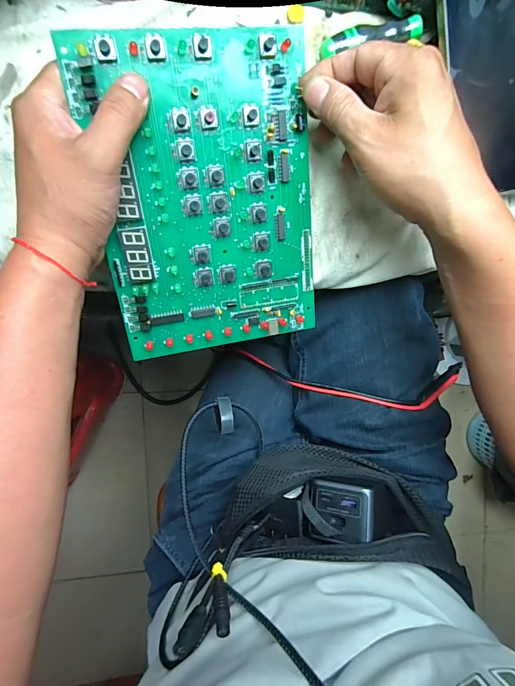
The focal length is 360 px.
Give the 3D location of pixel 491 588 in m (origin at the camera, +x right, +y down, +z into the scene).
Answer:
(0.691, 0.725, 1.077)

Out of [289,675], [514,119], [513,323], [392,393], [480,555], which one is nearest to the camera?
[289,675]

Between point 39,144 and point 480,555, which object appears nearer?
point 39,144

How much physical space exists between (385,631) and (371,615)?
11 mm

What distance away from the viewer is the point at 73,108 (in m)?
0.23

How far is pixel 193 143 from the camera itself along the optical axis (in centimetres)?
25.4

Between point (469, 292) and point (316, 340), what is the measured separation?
175mm

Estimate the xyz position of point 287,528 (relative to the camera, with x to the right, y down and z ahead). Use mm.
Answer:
(27, 167, 327)

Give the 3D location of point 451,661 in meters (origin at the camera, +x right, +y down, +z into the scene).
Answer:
(0.106, 0.174, 0.199)

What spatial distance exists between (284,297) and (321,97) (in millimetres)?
144

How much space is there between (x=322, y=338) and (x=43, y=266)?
265 mm

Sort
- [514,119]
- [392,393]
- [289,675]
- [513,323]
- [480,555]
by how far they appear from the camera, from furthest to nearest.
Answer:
[480,555]
[392,393]
[514,119]
[513,323]
[289,675]

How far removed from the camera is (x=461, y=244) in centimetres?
22.5

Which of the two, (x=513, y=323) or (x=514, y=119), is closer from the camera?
(x=513, y=323)

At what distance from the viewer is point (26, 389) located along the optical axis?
21.0 centimetres

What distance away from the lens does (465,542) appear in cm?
112.3

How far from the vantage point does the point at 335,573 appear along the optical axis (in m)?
0.27

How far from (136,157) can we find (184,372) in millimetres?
772

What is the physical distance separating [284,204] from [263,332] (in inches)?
4.18

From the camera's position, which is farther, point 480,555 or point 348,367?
point 480,555

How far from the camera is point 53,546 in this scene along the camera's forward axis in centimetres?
21.2

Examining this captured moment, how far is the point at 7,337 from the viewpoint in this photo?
20.9cm

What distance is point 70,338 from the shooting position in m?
0.24
